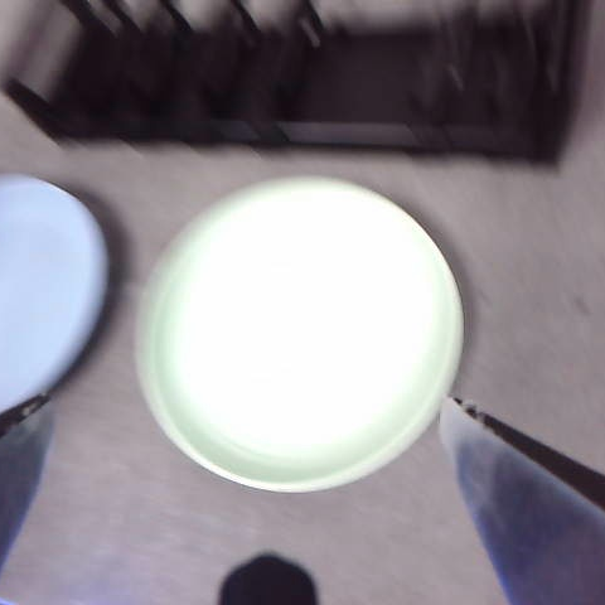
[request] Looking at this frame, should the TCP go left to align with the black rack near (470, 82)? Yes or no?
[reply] no
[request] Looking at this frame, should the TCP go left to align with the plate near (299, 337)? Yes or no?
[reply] no
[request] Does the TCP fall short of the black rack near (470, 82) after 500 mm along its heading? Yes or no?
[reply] no
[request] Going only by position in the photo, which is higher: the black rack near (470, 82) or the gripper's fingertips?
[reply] the black rack near (470, 82)
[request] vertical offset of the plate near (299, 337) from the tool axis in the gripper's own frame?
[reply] down: 85 mm
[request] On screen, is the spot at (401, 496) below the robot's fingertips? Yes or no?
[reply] yes
